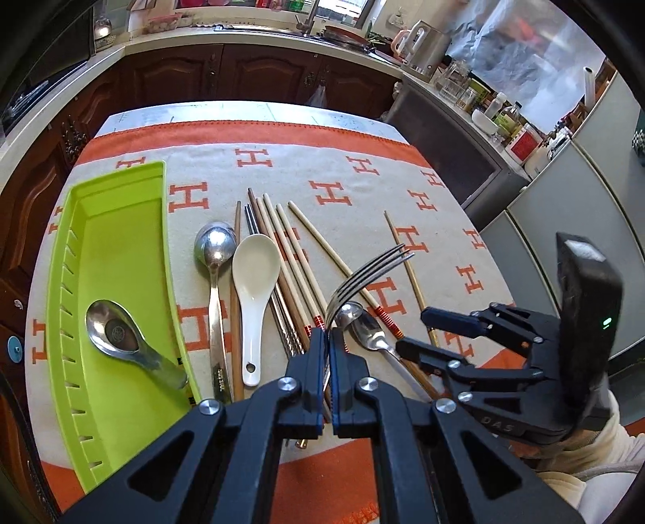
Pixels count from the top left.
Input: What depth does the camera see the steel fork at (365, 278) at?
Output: 128mm
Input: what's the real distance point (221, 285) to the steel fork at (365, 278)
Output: 135mm
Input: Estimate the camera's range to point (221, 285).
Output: 205mm
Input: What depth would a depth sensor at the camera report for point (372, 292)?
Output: 252mm
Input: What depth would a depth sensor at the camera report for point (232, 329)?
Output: 185mm
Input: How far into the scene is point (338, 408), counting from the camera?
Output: 74mm
